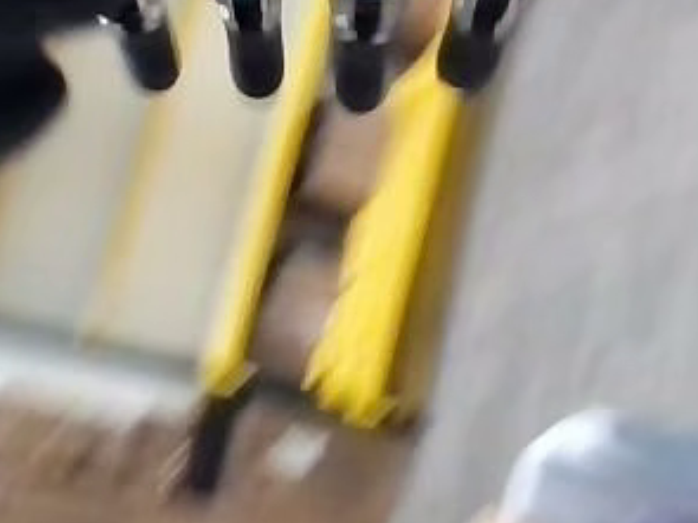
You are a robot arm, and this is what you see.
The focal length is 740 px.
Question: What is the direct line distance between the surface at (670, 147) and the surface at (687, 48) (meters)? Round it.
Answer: That's roughly 0.16 m.

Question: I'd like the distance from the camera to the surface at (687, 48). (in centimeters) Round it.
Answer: Approximately 120 cm.

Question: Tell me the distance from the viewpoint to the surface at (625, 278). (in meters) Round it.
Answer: Somewhere near 1.21 m.

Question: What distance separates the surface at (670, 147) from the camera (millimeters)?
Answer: The depth is 1190 mm.

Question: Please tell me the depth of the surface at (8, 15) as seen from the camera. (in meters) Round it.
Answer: The depth is 0.07 m.

